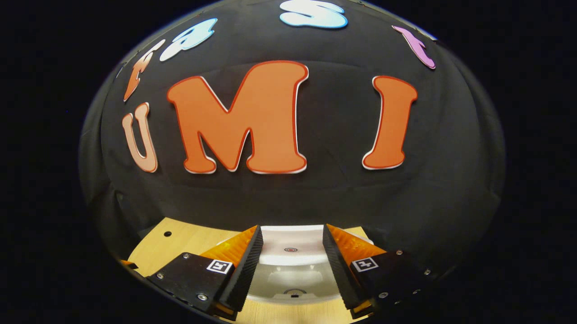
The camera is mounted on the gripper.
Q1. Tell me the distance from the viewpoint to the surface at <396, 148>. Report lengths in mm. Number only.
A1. 331

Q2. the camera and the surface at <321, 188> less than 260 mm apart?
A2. No.

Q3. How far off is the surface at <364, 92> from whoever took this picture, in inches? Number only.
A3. 10.2

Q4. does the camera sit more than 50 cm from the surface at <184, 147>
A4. No.

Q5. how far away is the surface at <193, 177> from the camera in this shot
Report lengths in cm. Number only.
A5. 38.3

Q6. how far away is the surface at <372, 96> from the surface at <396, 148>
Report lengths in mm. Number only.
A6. 184

